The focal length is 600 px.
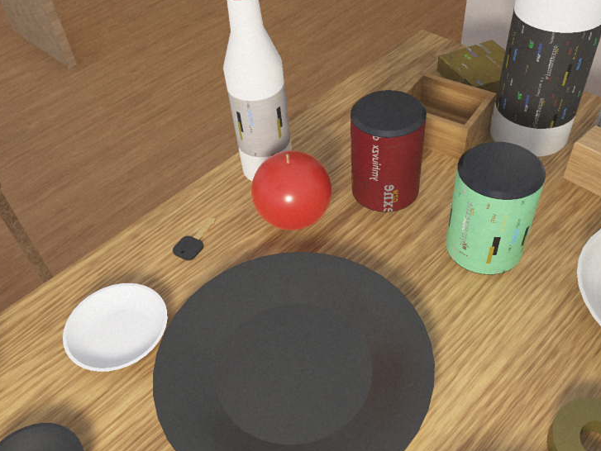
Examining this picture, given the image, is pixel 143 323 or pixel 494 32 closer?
pixel 143 323

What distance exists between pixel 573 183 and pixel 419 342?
0.28 m

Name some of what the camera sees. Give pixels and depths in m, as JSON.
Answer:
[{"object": "bottle", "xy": [254, 82], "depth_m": 0.598}, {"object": "key", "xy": [192, 243], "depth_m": 0.638}, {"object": "can", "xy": [387, 149], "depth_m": 0.584}]

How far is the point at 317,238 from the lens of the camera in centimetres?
63.4

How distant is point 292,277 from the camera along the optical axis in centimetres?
58.5

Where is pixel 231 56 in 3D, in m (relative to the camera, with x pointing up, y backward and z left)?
(0.165, -0.593, 0.067)

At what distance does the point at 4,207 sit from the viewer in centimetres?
129.7

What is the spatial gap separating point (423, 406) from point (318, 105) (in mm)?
442

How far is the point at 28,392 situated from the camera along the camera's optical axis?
534mm

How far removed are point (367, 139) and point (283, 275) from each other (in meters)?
0.15

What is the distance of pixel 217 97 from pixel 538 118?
1674 mm

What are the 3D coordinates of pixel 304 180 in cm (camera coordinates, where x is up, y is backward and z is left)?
(4.4, -59.3, -0.4)

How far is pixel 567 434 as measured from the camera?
45.5 centimetres

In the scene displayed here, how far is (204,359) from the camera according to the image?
0.54 m

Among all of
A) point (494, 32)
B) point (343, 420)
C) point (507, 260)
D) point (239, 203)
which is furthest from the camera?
point (494, 32)

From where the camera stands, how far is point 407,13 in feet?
8.20

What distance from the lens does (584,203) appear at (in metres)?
0.64
